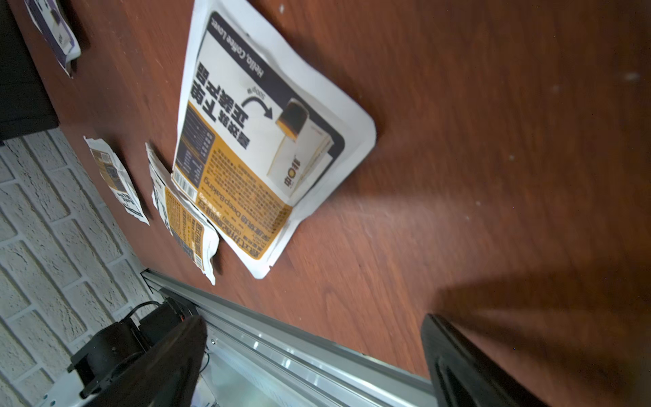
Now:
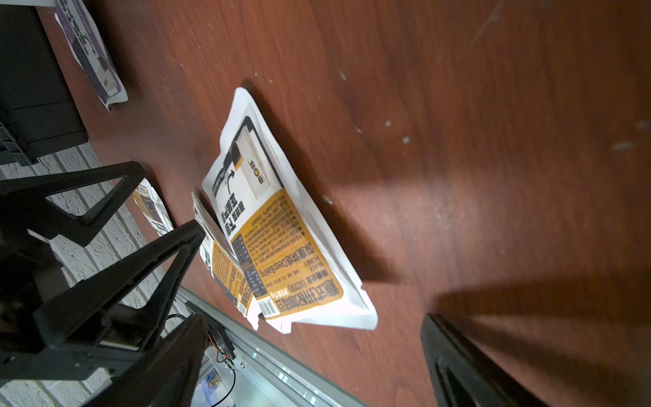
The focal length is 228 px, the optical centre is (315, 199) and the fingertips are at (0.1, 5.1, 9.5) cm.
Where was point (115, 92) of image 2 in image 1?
[70, 47]
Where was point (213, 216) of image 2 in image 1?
[164, 163]
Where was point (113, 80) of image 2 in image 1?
[66, 34]
